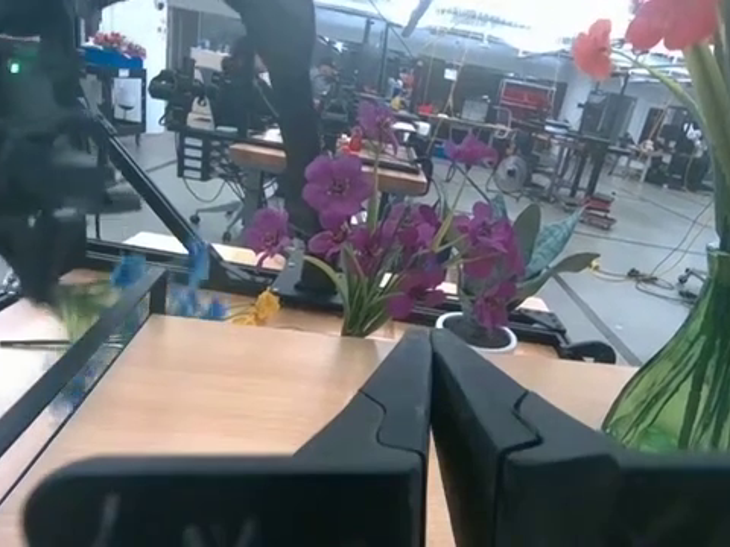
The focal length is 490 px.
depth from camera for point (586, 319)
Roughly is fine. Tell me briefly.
The distance between the lens and point (586, 319) is 281 cm.
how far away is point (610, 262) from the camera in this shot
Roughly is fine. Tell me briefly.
Point (610, 262) appears at a camera distance of 360 cm.
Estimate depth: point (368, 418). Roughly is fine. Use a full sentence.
The distance from the camera to point (368, 418) comes out to 7 cm.
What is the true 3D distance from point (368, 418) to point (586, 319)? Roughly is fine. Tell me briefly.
The estimated distance from point (586, 319) to point (368, 418) is 304 cm.
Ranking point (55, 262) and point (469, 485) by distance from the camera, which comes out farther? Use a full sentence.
Seen from the camera, of point (55, 262) and point (469, 485) the further one is point (55, 262).
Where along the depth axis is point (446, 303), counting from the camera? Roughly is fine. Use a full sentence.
The distance from the camera to point (446, 303) comes out to 74 cm.
